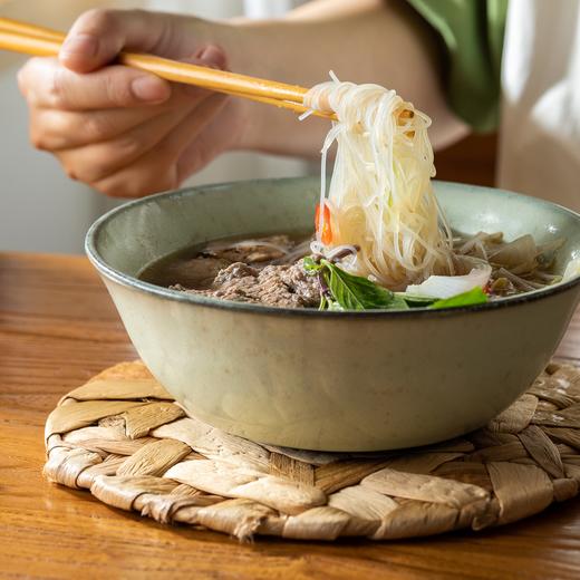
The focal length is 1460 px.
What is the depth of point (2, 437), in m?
0.565
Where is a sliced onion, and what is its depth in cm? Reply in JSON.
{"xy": [451, 283], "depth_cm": 54.0}
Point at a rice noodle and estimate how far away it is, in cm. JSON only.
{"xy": [380, 186], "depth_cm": 61.5}
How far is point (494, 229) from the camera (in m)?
0.644
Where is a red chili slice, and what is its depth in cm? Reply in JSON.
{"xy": [325, 224], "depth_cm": 60.7}
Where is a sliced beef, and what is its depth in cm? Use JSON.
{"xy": [266, 286], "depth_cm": 56.8}
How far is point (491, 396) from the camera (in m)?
0.517
